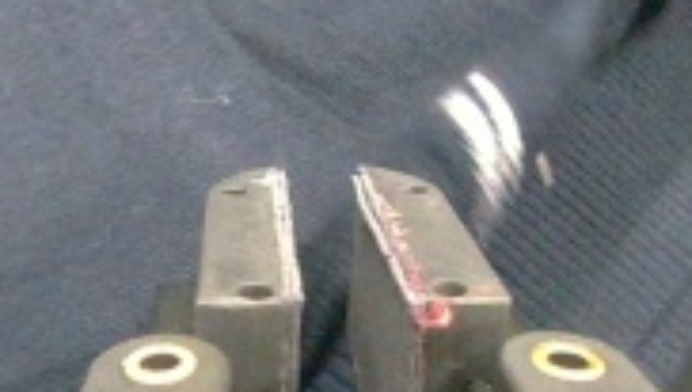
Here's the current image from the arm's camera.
Could you tell me how far apart the surface at (x=184, y=43) and the surface at (x=264, y=386) really are?
(A) 3 cm (B) 26 cm (C) 6 cm (D) 12 cm
-> D
Now determine: the surface at (x=378, y=100) or the surface at (x=264, y=386), which is farther from the camera?
(A) the surface at (x=378, y=100) (B) the surface at (x=264, y=386)
-> A
What's the z-distance of the surface at (x=321, y=47) from the camera?
(A) 20 cm (B) 4 cm (C) 41 cm (D) 9 cm
-> A
From where this photo was taken, how far away is the surface at (x=184, y=43)?
(A) 5 cm (B) 19 cm (C) 9 cm (D) 2 cm
-> B
Checking: how far is the surface at (x=625, y=1) from my camera right now?
(A) 51 cm (B) 24 cm
-> B
What distance separates the surface at (x=534, y=302) from the camera?
(A) 9 cm (B) 17 cm
-> B
The surface at (x=648, y=245) — depth?
(A) 49 cm (B) 31 cm (C) 12 cm (D) 19 cm
-> D
